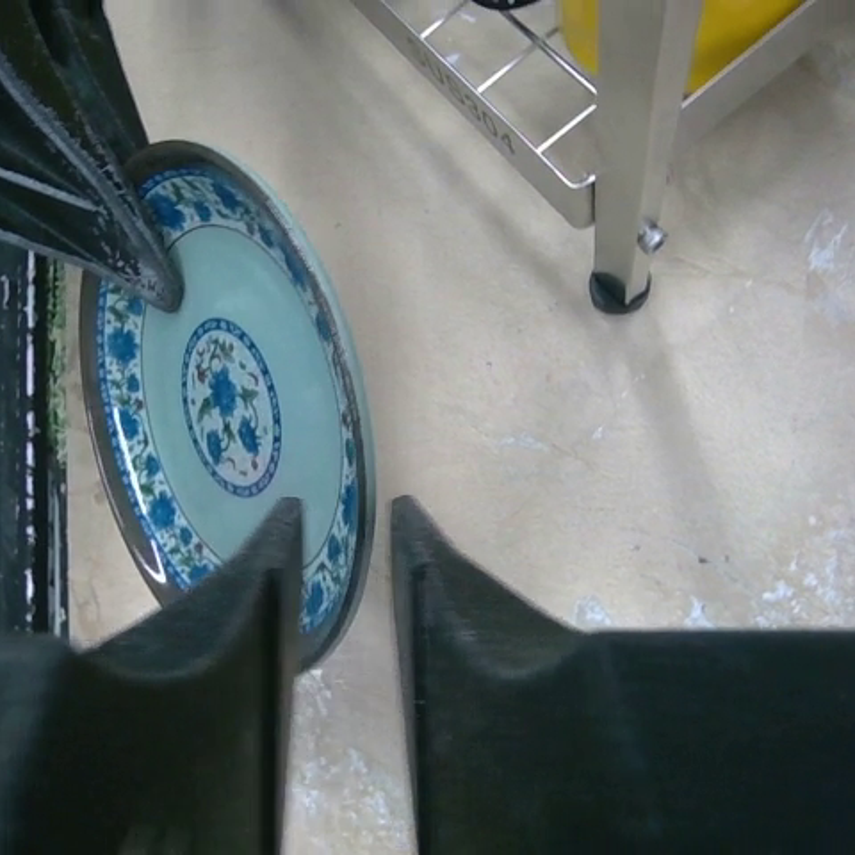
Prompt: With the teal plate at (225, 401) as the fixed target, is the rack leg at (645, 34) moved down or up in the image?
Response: down

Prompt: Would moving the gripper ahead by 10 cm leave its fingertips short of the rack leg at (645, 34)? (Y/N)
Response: N

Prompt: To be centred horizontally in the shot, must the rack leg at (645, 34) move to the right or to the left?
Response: left

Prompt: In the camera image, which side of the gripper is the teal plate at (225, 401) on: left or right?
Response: left

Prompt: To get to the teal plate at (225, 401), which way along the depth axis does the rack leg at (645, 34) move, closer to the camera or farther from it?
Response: farther

